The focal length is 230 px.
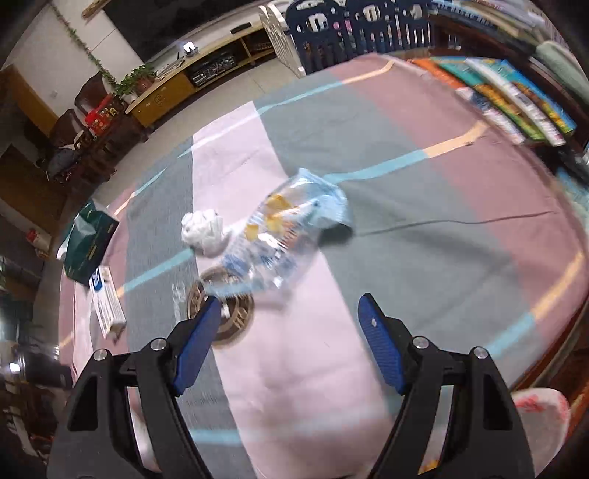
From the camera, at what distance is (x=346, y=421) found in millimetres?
131

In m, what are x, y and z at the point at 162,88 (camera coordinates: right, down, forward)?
(-1.161, -1.343, 1.448)

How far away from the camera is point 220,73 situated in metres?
1.589

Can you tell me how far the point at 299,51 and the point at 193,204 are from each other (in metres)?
1.305

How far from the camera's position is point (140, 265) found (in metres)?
0.277

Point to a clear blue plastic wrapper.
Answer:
[287, 236]

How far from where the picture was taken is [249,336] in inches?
7.38

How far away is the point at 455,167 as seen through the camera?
0.187 m

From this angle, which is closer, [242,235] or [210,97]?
[242,235]

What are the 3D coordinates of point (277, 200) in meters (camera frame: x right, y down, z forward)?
(-0.013, -0.036, 0.206)

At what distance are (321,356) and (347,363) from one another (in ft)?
0.073

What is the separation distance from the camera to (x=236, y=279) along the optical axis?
0.683 feet

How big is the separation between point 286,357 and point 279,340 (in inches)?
0.63

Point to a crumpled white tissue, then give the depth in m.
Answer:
(204, 232), 0.224 m

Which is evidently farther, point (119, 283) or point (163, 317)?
point (119, 283)

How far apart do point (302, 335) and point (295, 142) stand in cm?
22.7

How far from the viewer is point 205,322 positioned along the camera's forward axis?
0.100 meters

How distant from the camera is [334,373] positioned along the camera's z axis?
0.153 metres

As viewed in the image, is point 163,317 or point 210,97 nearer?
point 163,317
